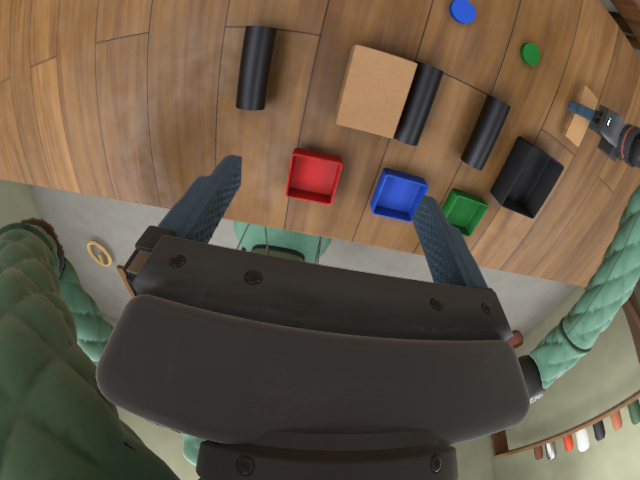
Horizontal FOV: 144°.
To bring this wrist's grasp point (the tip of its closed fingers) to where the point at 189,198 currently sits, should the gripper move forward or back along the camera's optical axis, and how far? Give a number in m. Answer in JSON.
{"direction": "back", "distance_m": 0.051}

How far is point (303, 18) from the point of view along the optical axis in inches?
10.08

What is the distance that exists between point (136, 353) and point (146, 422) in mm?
3379

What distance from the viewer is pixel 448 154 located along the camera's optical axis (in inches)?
14.92

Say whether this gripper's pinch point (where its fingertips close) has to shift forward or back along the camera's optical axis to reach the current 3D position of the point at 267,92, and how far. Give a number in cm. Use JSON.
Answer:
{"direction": "forward", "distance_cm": 18.2}

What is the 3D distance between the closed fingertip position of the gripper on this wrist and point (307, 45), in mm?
276

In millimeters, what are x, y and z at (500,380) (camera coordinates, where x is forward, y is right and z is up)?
(48, 47, -37)

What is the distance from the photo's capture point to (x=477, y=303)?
0.069m

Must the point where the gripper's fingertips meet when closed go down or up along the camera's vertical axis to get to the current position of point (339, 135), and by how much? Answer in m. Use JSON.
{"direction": "up", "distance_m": 0.132}

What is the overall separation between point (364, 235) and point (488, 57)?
403 millimetres

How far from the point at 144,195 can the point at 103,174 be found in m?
0.128

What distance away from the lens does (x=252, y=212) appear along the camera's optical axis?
0.479 metres

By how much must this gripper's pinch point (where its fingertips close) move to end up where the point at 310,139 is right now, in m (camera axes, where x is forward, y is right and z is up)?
(0.232, -0.023, 0.127)

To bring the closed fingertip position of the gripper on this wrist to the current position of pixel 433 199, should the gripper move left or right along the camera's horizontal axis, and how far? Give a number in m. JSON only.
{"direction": "right", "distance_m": 0.062}

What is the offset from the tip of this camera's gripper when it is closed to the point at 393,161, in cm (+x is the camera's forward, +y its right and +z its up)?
(24.8, 11.4, 9.9)

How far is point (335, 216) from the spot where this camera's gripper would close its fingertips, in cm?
32.9

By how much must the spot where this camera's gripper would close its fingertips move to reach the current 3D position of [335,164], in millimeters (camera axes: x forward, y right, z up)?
(254, 18, 92)

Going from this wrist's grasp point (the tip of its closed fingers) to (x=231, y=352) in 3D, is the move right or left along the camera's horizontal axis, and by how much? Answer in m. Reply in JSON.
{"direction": "left", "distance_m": 0.025}

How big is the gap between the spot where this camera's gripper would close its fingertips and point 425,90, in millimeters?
250

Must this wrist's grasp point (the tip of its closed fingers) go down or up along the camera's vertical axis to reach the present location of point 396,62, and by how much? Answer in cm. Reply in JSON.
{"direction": "up", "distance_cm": 18.3}
